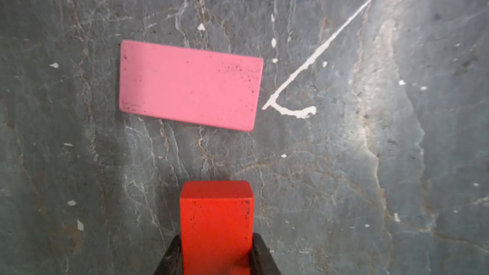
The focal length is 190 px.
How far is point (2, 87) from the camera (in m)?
0.104
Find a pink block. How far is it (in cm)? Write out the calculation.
Position in the image: (192, 86)
Endpoints: (120, 76), (258, 95)
Size in the image = √((258 − 120)² + (95 − 76)²) = 139 px
True size ≈ 5.9 cm
Depth = focal length × true size / size in the image = 190 × 5.9 / 139 = 8.1 cm
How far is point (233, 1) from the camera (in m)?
0.086
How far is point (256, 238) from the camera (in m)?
0.082
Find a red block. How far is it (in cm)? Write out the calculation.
Position in the image: (217, 205)
Endpoints: (182, 250), (249, 250)
Size in the image = 249 − 182 = 67 px
True size ≈ 2.7 cm
Depth = focal length × true size / size in the image = 190 × 2.7 / 67 = 7.7 cm
